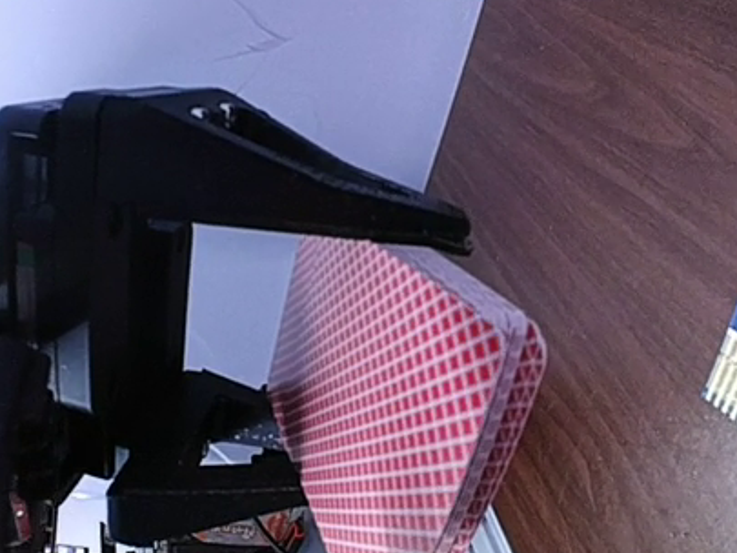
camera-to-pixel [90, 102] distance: 0.106 metres
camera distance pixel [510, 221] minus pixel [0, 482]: 0.359 metres
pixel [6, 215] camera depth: 0.112 metres
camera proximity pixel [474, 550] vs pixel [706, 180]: pixel [706, 180]
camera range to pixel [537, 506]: 0.363 metres
